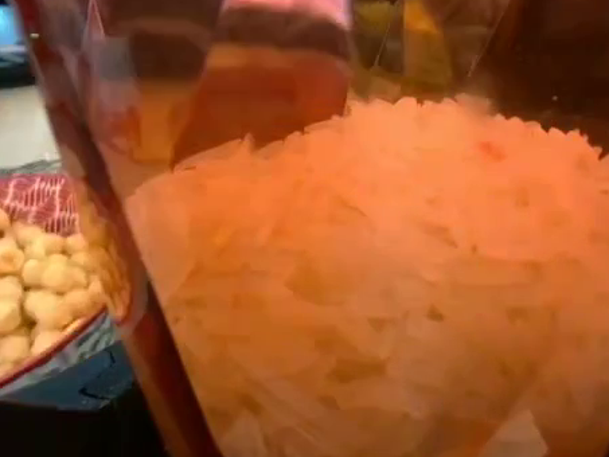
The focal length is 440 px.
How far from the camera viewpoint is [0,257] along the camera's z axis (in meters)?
0.165

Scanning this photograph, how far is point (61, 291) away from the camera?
155 millimetres

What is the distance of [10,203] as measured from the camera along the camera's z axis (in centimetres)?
19.2

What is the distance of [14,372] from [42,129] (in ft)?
1.135

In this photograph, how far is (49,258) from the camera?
170 mm

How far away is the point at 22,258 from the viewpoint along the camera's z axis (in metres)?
0.167

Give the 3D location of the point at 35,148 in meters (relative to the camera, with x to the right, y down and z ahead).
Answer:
(-0.222, -0.066, 0.363)

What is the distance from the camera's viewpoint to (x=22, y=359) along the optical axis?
0.135m

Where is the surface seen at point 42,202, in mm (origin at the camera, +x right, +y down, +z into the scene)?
(-116, -12, 195)

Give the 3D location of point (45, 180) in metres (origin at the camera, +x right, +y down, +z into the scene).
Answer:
(-0.115, -0.021, 0.195)

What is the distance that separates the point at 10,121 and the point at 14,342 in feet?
1.158

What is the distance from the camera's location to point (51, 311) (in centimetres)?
14.5

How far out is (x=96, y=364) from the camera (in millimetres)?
69

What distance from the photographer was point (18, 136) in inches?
15.06
